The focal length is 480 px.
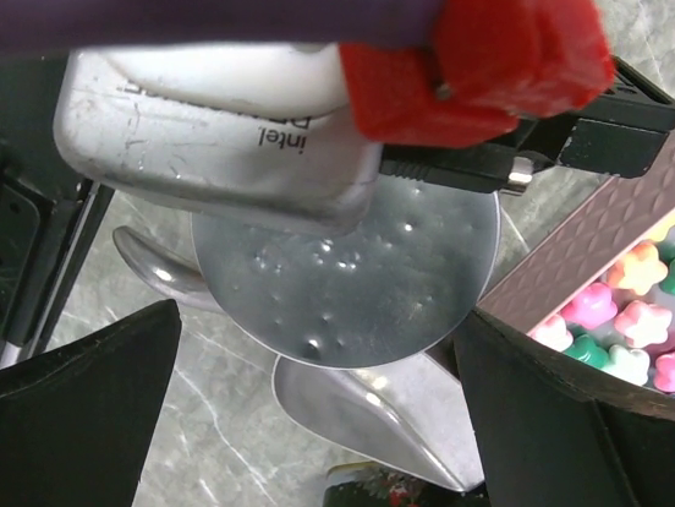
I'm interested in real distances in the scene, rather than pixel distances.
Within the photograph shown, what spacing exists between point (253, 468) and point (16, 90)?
271 mm

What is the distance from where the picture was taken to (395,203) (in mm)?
127

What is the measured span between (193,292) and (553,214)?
0.17m

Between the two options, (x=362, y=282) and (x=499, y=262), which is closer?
(x=362, y=282)

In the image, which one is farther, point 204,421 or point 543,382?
point 204,421

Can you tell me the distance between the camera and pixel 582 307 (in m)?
0.23

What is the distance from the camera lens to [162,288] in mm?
218

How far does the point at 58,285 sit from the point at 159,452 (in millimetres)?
140

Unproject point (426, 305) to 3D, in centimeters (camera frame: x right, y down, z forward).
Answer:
(2.5, 1.4, 13.5)

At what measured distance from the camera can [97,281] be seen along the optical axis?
283 millimetres

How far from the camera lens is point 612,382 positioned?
85mm

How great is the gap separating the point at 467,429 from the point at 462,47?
0.26 meters

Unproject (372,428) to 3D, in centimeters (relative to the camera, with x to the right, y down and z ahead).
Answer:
(2.0, 10.2, 28.2)

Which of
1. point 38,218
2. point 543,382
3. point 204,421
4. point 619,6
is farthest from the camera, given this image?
point 204,421

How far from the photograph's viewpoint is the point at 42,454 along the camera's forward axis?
0.265ft

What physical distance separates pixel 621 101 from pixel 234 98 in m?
0.09

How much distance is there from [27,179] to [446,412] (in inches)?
10.48

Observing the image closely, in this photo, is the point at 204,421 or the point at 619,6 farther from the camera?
the point at 204,421

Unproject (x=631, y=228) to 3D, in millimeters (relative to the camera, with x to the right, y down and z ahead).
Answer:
(111, -10, 182)

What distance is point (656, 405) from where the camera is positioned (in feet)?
0.24

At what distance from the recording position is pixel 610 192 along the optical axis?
0.21 meters

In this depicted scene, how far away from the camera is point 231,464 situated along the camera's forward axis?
1.098ft

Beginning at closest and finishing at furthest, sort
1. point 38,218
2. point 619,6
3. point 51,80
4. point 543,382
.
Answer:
point 543,382 → point 619,6 → point 51,80 → point 38,218
